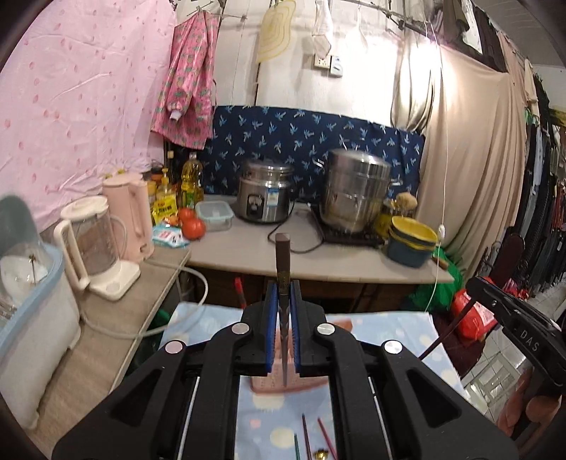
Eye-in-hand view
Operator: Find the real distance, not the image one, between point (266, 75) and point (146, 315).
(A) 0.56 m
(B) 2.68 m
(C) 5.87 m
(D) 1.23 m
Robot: (D)
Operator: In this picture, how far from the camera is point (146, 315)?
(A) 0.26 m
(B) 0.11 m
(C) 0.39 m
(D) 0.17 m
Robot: (C)
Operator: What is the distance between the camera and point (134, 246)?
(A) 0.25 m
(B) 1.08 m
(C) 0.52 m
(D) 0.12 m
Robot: (C)
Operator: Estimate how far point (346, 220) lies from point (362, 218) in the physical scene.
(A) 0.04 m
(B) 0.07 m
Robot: (B)
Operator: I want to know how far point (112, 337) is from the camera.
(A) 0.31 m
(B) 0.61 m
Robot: (A)
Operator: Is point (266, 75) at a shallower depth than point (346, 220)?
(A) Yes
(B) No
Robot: (B)
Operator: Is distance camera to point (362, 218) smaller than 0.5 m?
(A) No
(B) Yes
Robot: (A)
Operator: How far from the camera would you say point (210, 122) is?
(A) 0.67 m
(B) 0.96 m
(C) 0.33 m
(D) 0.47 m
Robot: (B)
